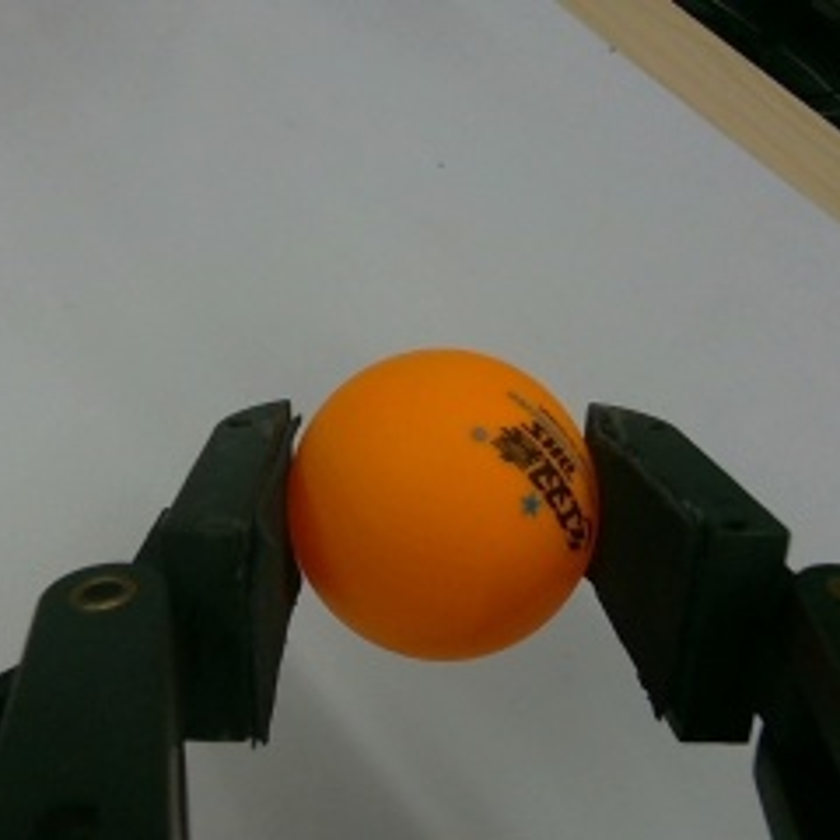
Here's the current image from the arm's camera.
Relative to the camera, the orange ball located at 442,477 sits at a depth of 3 in.
